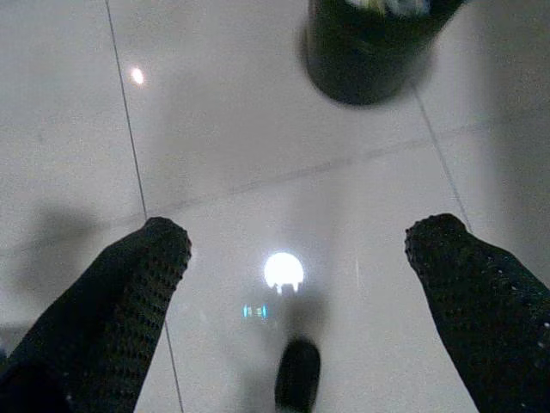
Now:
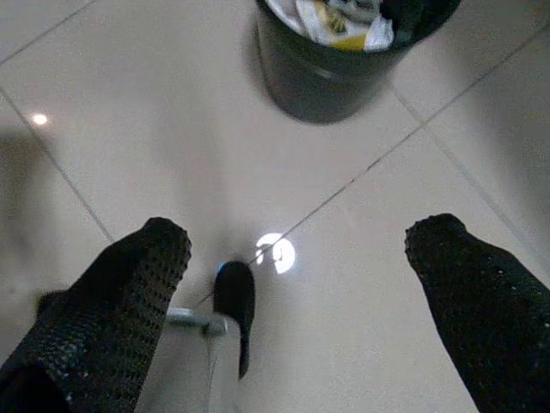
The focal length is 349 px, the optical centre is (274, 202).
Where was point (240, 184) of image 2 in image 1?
[234, 122]
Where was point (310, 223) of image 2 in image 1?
[280, 177]
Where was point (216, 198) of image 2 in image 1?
[210, 125]
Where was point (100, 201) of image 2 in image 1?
[117, 93]
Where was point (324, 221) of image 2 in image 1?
[293, 180]
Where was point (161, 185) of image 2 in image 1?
[170, 98]
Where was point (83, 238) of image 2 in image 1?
[90, 116]
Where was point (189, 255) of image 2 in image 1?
on the gripper
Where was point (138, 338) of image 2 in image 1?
on the gripper
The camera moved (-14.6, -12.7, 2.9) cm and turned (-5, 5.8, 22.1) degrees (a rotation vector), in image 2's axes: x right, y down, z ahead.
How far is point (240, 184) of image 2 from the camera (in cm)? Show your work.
In image 1: (234, 122)
Lens distortion: small
Without the rotation = (234, 122) rotated by (5, -5.8, -22.1) degrees = (163, 117)
Disparity in x = 163 - 240 = -77 px
Pixels from centre = 163 - 274 = -111 px
Depth = (focal length * move right - pixels from centre * move ahead) / disparity = (349 * (-14.6) - (-111) * 2.9) / (-77) = (-5095.4 - (-321.9)) / (-77) = -4773.5 / (-77) = 62.0 cm
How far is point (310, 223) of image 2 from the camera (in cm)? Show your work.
In image 1: (280, 177)
Lens distortion: small
Without the rotation = (280, 177) rotated by (5, -5.8, -22.1) degrees = (229, 153)
Disparity in x = 229 - 310 = -81 px
Pixels from centre = 229 - 274 = -45 px
Depth = (focal length * move right - pixels from centre * move ahead) / disparity = (349 * (-14.6) - (-45) * 2.9) / (-81) = (-5095.4 - (-130.5)) / (-81) = -4964.9 / (-81) = 61.3 cm
